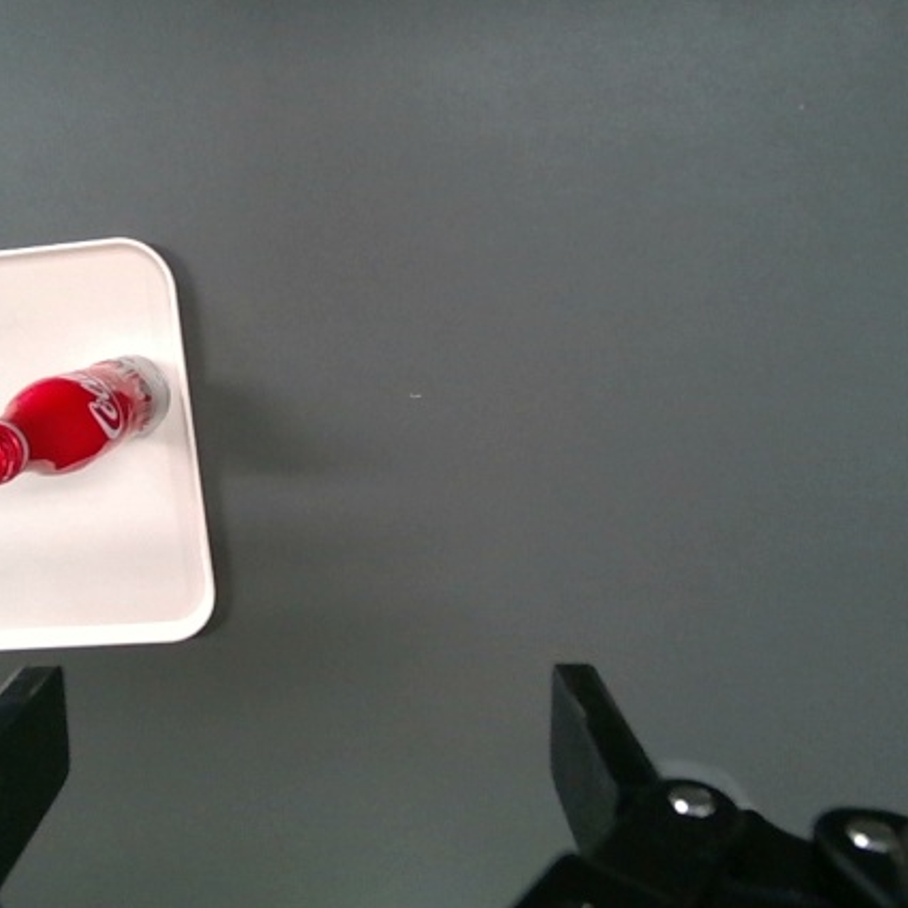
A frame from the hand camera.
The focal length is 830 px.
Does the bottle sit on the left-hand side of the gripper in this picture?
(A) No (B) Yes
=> (B)
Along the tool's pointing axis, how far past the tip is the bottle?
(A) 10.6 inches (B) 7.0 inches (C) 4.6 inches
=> (A)
